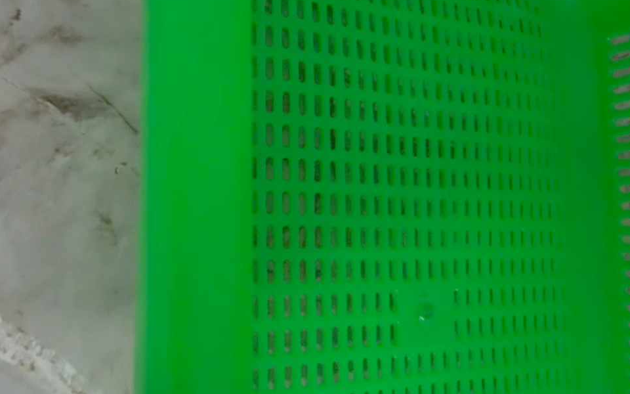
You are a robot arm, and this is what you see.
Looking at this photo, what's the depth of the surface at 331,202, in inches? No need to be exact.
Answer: 7in
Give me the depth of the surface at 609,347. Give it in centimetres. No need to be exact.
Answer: 24cm
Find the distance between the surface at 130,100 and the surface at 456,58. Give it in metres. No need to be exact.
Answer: 0.14m
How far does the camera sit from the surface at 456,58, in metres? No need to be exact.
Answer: 0.21m
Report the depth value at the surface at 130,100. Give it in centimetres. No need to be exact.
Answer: 14cm
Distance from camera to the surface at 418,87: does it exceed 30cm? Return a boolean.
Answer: false
